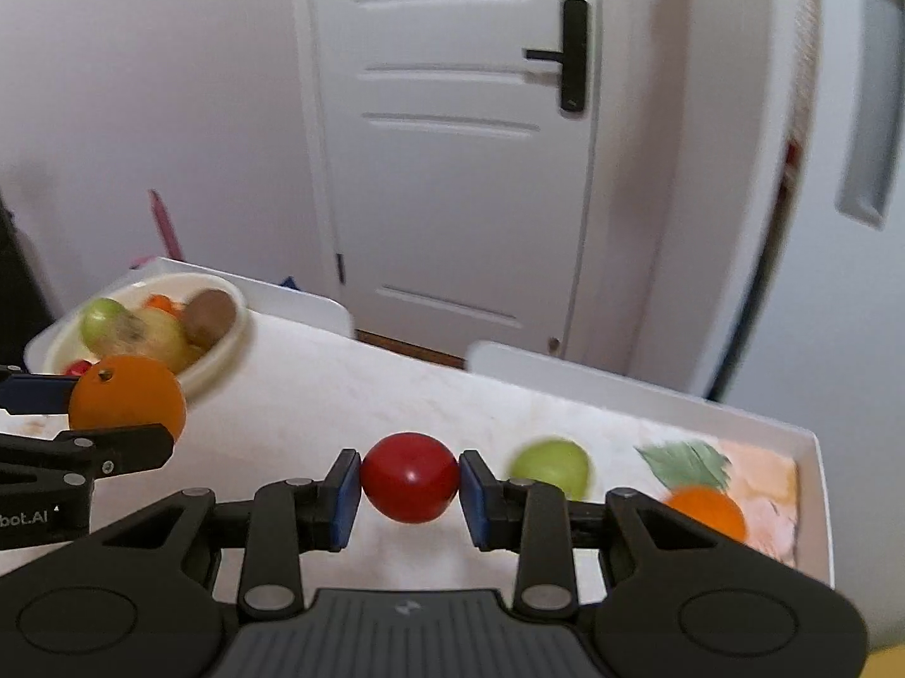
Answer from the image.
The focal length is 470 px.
Question: If the green fruit at pixel (550, 467) were picked up and set down right beside the small red tomato at pixel (410, 476), would it have moved mostly toward the camera or away from the camera?
Answer: toward the camera

Question: Reading the image from right to left, which do you come to first, the small orange fruit at pixel (707, 511) or the small red tomato at pixel (410, 476)?
Answer: the small orange fruit

Question: If a cursor that belongs on the small red tomato at pixel (410, 476) sat on the small orange fruit at pixel (707, 511) instead, which way would it be off, left or right?
Answer: right

